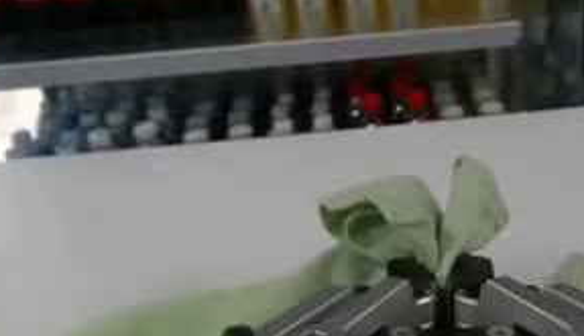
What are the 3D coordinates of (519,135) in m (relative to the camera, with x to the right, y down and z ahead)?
(0.182, -0.025, 0.516)

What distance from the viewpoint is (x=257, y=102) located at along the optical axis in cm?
127.8

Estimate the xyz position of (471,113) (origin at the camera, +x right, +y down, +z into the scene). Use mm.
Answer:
(318, -97, 1159)

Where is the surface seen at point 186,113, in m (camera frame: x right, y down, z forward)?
(-0.187, -0.102, 1.262)

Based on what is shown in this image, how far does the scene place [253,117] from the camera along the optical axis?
122.6 cm

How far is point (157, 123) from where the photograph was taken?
118.2 centimetres

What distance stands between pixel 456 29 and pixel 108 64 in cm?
54.6

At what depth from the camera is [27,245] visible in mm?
468

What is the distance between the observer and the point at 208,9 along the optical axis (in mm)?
1073

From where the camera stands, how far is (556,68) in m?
0.97

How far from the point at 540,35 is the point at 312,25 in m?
0.36

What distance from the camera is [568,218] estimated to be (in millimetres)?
412

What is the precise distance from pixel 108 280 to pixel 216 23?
724 millimetres

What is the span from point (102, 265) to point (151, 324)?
0.316 ft

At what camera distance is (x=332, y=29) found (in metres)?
1.07

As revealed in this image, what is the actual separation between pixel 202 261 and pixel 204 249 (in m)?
0.01

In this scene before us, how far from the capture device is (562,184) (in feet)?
1.46

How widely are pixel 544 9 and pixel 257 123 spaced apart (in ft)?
1.75
